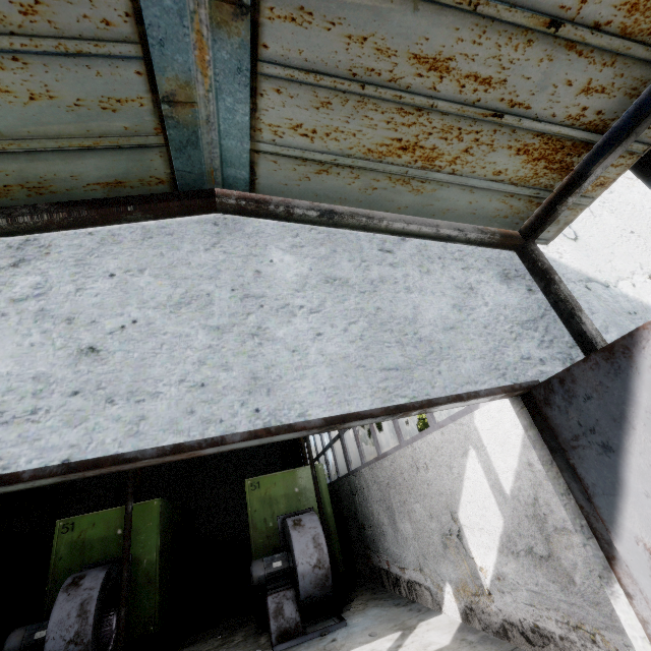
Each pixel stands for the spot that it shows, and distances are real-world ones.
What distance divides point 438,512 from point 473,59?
234 inches

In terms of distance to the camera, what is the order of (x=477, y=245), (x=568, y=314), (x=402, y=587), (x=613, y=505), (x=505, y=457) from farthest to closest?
(x=402, y=587) > (x=505, y=457) > (x=477, y=245) > (x=568, y=314) > (x=613, y=505)

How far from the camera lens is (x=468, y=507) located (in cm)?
459

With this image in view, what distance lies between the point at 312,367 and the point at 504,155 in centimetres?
114

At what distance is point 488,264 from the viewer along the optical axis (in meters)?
1.66

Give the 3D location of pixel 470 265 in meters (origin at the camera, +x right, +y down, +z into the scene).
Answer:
(0.72, -0.30, 1.62)

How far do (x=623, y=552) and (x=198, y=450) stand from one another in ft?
4.45

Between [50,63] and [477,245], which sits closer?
[50,63]

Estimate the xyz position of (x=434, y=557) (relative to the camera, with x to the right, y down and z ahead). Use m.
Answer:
(1.86, 3.96, 5.55)

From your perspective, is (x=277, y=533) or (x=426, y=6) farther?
(x=277, y=533)

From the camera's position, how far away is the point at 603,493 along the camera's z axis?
1.06 m

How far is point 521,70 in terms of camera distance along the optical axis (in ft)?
3.47

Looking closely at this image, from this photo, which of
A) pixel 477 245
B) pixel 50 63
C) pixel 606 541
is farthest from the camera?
pixel 477 245

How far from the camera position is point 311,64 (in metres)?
1.02

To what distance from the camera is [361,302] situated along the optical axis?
1363 millimetres

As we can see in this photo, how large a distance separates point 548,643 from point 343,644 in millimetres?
3260

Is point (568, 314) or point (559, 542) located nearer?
point (568, 314)

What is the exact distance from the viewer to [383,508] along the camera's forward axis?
24.3 ft

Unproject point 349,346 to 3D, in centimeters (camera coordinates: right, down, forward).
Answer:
(9, 8, 124)

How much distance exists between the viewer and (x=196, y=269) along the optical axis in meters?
1.29

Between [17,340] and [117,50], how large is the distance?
90cm

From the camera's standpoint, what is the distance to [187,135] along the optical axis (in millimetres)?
1157

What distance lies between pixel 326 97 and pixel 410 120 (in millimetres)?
316
